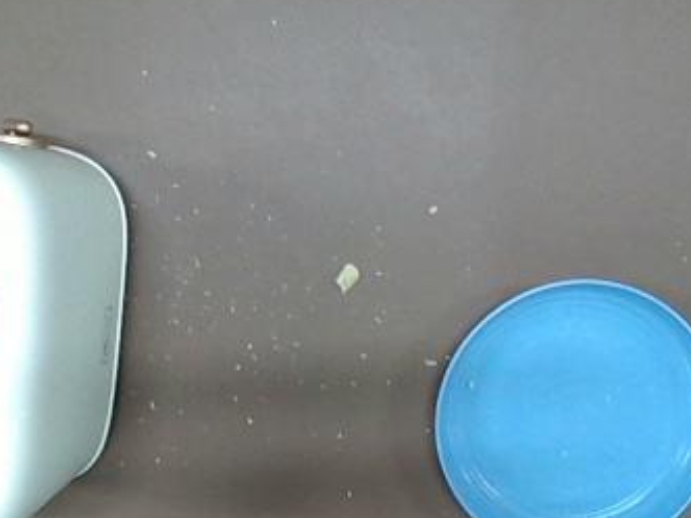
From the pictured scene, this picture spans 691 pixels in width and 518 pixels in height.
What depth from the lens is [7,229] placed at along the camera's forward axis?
1.318ft

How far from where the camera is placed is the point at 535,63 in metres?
0.550

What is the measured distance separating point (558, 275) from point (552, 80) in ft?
0.436

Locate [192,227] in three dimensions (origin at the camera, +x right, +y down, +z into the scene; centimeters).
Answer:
(-10.5, -2.1, 56.1)

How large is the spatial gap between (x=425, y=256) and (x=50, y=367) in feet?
0.842

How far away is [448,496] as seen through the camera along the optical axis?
0.571 metres

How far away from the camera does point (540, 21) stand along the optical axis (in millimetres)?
548

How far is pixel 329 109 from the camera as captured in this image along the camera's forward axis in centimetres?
55.4

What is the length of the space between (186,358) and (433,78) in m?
0.258

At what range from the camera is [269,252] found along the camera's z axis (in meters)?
0.562

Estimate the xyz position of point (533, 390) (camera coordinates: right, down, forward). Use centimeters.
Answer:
(13.2, 9.2, 56.0)

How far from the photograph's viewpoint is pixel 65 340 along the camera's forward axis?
0.447m

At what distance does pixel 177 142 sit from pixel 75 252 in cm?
13.3

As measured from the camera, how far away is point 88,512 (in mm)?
576

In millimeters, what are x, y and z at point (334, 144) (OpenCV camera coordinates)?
(-8, -77, 556)

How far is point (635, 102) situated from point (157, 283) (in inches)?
13.82

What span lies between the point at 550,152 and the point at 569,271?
0.083 m

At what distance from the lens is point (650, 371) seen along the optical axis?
0.556m
